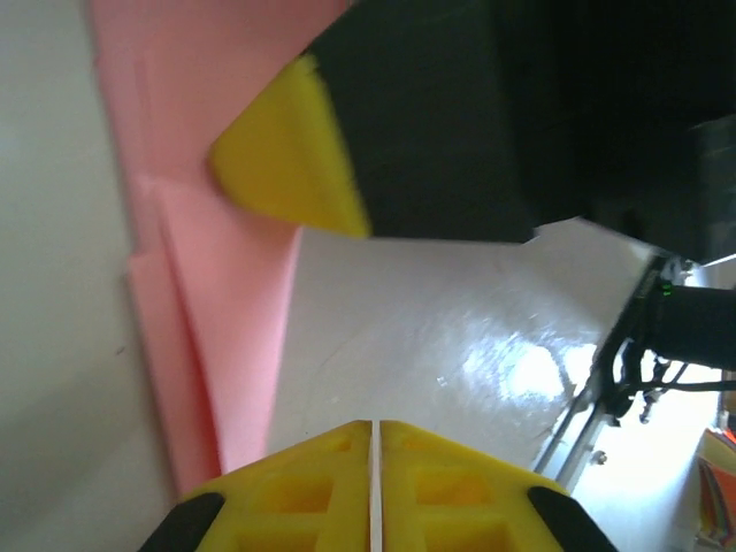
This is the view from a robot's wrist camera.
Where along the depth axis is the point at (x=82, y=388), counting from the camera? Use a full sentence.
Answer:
The z-distance from the camera to the point at (x=82, y=388) is 94 millimetres.
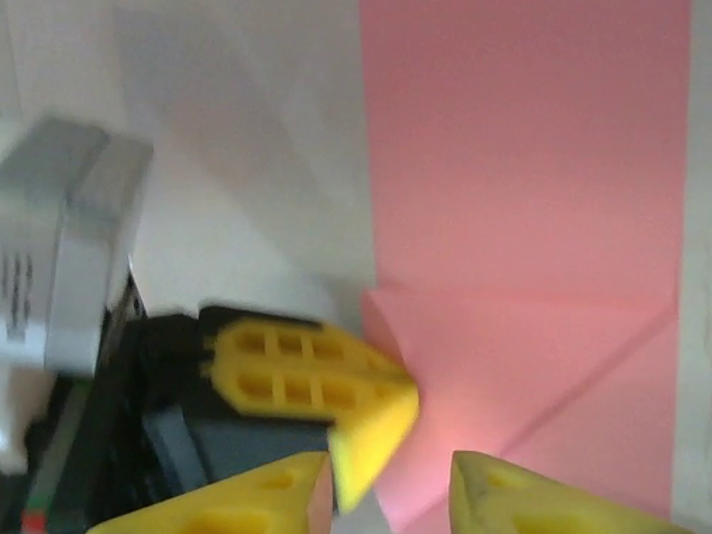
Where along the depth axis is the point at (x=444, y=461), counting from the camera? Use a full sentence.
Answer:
The z-distance from the camera to the point at (x=444, y=461) is 182 millimetres.
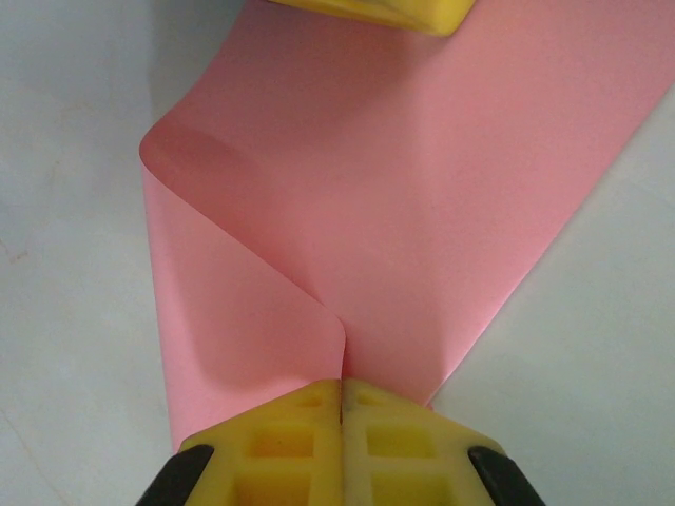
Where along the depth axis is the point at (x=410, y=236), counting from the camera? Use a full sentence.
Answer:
The z-distance from the camera to the point at (x=410, y=236) is 92 millimetres.
